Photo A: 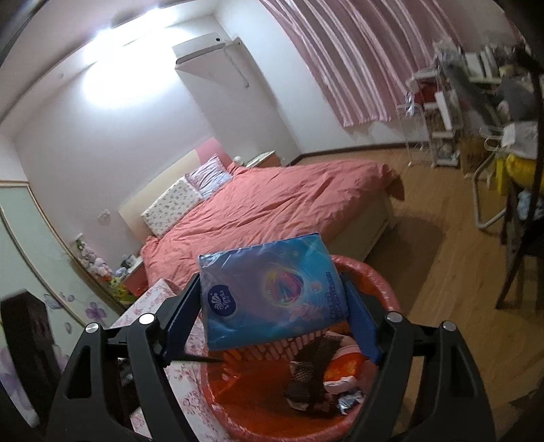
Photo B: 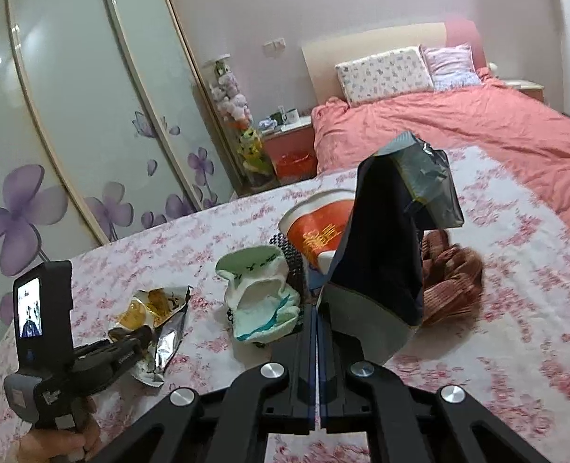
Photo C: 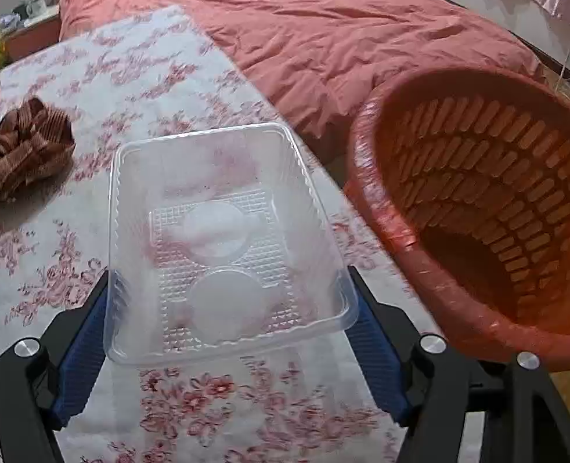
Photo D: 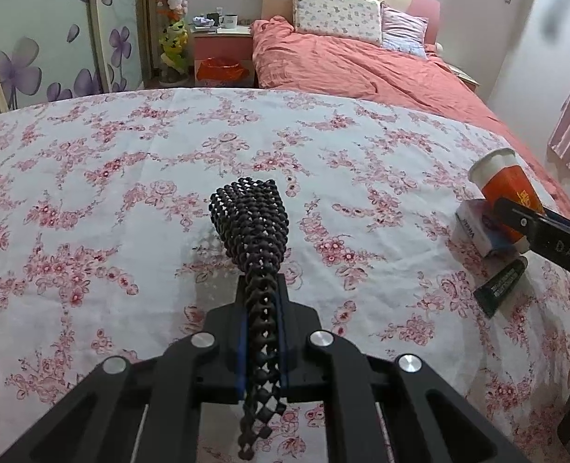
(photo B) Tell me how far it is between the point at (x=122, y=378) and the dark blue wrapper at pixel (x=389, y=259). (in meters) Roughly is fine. 0.3 meters
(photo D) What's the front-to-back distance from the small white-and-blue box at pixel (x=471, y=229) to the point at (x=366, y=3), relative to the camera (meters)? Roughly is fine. Something like 1.3 meters.
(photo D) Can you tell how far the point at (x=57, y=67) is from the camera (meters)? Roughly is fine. Somewhere near 0.7 meters.
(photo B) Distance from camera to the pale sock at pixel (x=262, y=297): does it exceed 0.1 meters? yes
